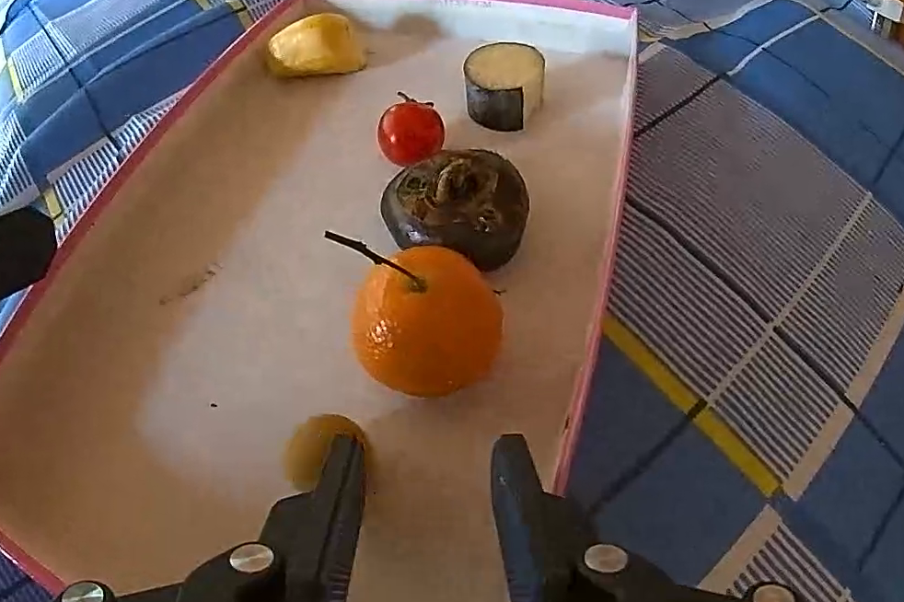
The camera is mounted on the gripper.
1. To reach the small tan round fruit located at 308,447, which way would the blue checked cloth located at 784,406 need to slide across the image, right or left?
left
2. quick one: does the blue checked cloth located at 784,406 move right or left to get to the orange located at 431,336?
left
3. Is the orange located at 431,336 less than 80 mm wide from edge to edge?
yes
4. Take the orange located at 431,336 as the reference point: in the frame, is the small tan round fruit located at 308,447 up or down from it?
down
